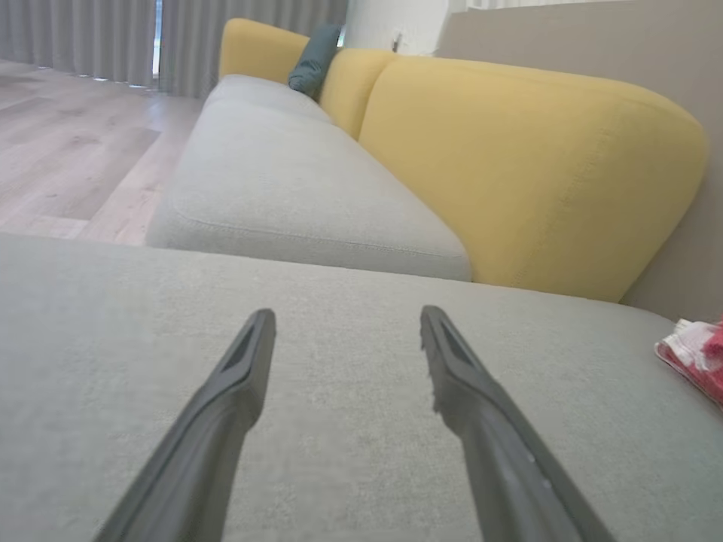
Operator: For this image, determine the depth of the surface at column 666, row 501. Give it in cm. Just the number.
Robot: 23.9
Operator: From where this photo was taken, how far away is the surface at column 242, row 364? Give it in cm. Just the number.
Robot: 8.1
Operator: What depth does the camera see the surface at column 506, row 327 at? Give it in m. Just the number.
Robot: 0.383
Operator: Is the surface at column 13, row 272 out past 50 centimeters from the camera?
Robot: Nope
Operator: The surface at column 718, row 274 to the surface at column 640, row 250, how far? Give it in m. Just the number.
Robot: 0.128
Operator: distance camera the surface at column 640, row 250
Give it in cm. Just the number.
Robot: 68.5
